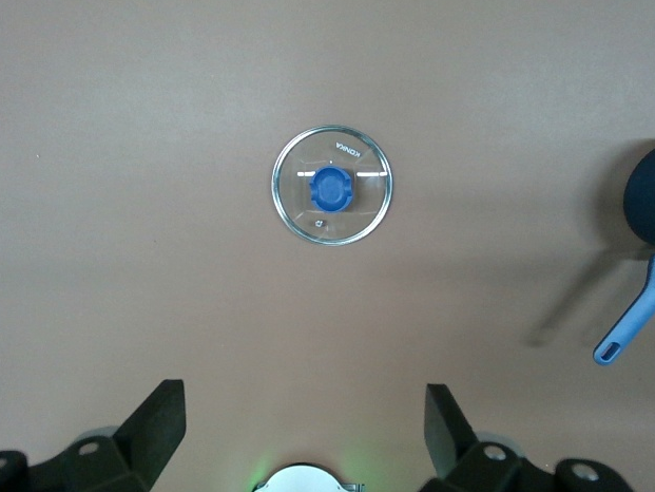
- In this picture, how far from the camera is the spot at (58, 247)? No need to be exact.
- Around 638 mm.
- Roughly how far is the spot at (7, 203) from the spot at (371, 445) in the actual scene? No need to be exact.
- Around 702 mm.
- Checking: how far is the spot at (115, 119) from the spot at (58, 247)? No need to be exact.
- Around 222 mm.
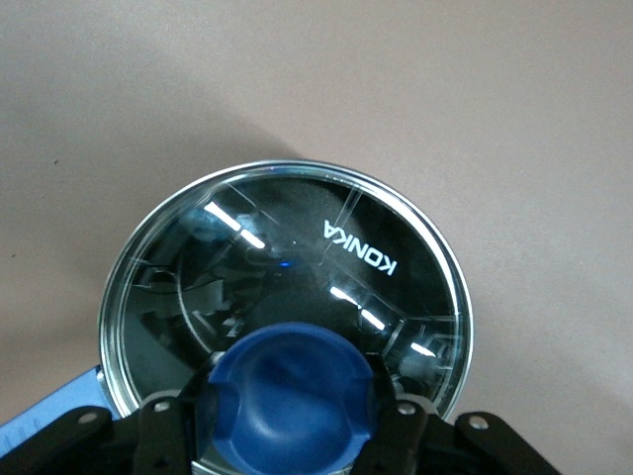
- In this picture, how far from the camera is the spot at (82, 170)? No need to be exact.
- Around 238 mm.
- Roughly how far is the spot at (551, 43) from the spot at (82, 170) in the actual scene? No need to be exact.
- Around 308 mm.
- Checking: how far is the spot at (67, 156) from the spot at (261, 396)? No need to be exact.
- Around 200 mm.
